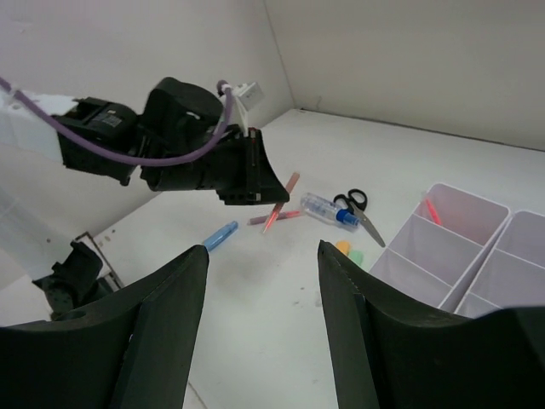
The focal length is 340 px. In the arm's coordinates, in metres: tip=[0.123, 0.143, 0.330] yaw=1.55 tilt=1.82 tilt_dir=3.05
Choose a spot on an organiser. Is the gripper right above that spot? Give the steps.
Organiser: at (430, 262)
Where the gripper would land: below the image
Error right in the image: about 0.146 m
Error up in the image: about 0.210 m
Image right, in the arm's axes = (cos(yaw), sin(yaw)) = (cos(1.55), sin(1.55)) = (0.021, 1.000)
Image up, in the arm's axes = (-sin(yaw), cos(yaw)) = (-1.000, 0.021)
Move = error right * image right + error up * image up = 0.146 * (0.021, 1.000) + 0.210 * (-1.000, 0.021) = (-0.207, 0.150) m
New position = tip + move = (0.123, 0.143) + (-0.207, 0.150) = (-0.084, 0.293) m
Length of the move = sqrt((-0.207)^2 + 0.150^2) = 0.256 m
Lined up (within 0.02 m)? 0.256 >= 0.02, so no
